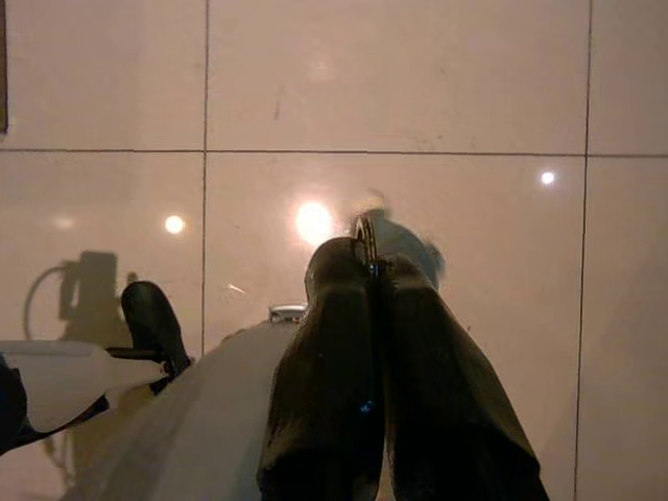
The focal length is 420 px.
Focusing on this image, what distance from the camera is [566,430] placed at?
0.643 meters

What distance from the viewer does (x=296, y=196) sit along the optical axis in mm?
617

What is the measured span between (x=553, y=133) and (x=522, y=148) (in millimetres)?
51

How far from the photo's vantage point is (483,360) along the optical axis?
65 millimetres

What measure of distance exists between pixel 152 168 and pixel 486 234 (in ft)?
1.653

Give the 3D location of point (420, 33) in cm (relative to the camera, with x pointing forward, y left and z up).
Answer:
(59.4, -12.3, 30.2)

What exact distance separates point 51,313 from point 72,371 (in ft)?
0.962

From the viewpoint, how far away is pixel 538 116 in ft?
1.986

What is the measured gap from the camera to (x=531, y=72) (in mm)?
600

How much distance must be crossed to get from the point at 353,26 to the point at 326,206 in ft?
0.850

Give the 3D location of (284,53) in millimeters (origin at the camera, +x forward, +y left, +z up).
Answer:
(603, 72, 277)

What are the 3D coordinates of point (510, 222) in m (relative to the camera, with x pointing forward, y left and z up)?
(0.618, -0.262, 0.033)

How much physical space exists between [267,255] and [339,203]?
13.2cm

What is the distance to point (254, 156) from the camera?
0.615 meters

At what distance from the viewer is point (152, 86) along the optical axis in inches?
23.93

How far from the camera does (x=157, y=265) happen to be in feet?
2.042

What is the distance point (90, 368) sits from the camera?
420 mm

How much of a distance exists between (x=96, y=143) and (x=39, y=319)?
281mm
